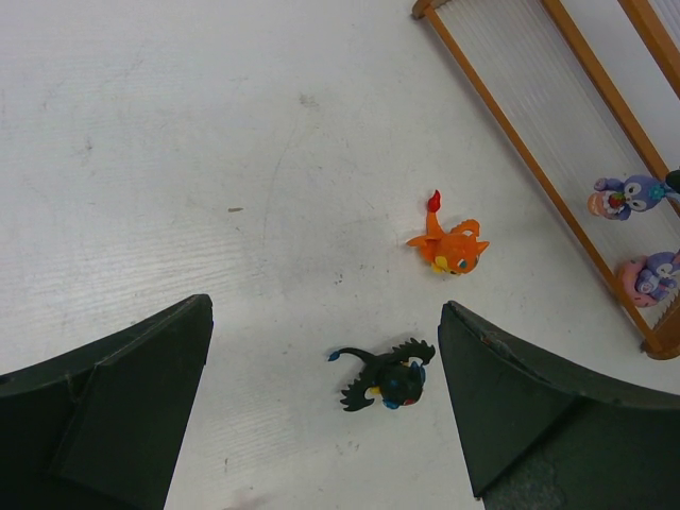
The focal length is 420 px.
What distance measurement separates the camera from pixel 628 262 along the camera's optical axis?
504mm

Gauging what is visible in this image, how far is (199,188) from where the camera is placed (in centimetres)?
35.7

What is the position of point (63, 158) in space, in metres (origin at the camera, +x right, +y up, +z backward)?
(-0.216, 0.079, -0.325)

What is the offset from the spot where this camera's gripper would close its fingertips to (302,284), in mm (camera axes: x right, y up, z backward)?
(-27, -5, -228)

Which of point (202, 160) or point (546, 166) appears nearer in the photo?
point (202, 160)

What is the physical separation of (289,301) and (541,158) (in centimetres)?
34.2

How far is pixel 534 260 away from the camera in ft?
1.543

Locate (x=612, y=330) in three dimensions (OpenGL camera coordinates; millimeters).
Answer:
(330, -86, -497)

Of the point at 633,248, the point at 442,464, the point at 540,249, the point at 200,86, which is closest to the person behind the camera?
the point at 200,86

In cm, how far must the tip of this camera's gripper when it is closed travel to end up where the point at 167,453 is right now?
6.6

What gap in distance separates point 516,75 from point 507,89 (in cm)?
2.5

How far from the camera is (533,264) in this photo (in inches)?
18.47

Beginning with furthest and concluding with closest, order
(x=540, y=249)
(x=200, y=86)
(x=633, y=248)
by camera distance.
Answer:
(x=633, y=248)
(x=540, y=249)
(x=200, y=86)

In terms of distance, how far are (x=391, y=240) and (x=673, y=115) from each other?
0.480m

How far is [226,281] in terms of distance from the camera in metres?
0.356

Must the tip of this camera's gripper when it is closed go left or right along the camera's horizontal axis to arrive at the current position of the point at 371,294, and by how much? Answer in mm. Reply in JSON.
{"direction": "right", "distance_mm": 37}

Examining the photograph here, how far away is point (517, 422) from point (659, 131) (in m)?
0.650

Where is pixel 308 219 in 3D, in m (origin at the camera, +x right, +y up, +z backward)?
(-0.027, 0.037, -0.387)

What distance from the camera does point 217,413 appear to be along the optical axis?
33.9 cm

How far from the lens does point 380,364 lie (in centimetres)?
36.7

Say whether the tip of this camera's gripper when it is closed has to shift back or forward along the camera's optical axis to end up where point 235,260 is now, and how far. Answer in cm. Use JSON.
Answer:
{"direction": "forward", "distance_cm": 21.1}

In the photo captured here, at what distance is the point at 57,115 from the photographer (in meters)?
0.328

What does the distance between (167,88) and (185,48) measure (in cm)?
4.3

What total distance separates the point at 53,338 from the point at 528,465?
0.339m

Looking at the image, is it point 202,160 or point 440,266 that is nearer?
point 202,160

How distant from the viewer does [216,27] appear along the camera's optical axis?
38.0 cm

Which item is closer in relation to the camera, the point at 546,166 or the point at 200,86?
the point at 200,86
